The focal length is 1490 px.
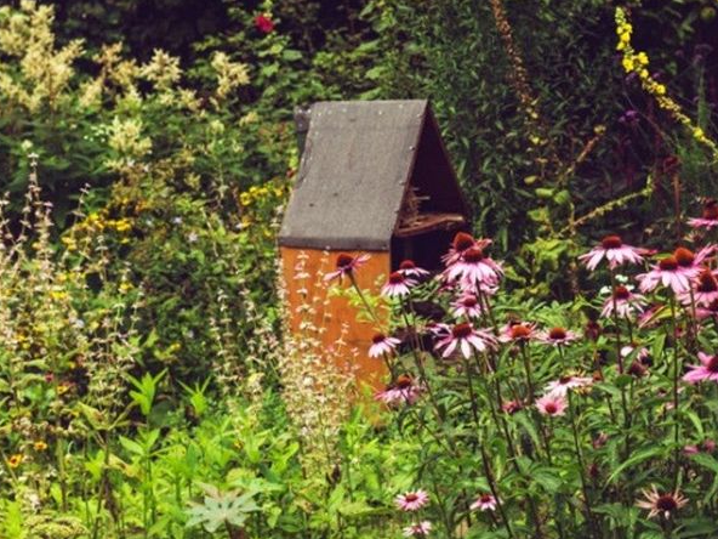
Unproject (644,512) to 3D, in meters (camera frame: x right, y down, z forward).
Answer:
(0.67, 0.57, 3.50)

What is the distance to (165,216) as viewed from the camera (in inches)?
285

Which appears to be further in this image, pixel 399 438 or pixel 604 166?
pixel 604 166

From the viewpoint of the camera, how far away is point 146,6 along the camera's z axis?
38.2 feet

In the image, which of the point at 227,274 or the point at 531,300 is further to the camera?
the point at 227,274

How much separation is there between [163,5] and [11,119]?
370 centimetres

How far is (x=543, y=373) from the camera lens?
3.92 meters

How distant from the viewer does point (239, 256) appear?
22.2 feet

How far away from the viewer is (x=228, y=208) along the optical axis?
7.50 meters

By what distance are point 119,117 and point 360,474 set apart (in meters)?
4.11

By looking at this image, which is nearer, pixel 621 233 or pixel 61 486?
pixel 61 486

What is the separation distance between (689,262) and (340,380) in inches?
82.7

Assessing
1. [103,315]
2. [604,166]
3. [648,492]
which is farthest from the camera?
[604,166]

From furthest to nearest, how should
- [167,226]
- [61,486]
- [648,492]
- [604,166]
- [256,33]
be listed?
[256,33], [604,166], [167,226], [61,486], [648,492]

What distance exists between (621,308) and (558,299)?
358 centimetres

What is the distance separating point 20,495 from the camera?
4.52m

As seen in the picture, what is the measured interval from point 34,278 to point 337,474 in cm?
149

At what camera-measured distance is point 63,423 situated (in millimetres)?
5578

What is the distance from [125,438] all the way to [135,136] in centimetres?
256

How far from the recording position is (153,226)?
7.10 metres

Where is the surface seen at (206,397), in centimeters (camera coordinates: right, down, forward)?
(-62, 52, 610)

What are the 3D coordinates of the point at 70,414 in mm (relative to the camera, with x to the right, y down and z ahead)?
(-1012, 511, 5316)

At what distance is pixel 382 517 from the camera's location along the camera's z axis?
4.40 meters
